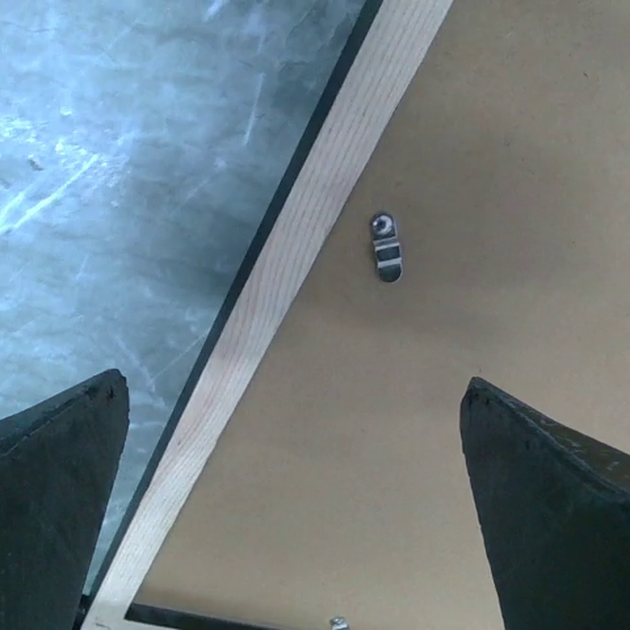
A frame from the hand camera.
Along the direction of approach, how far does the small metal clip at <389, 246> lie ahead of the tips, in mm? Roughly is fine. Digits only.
54
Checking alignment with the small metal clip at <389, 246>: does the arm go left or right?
right
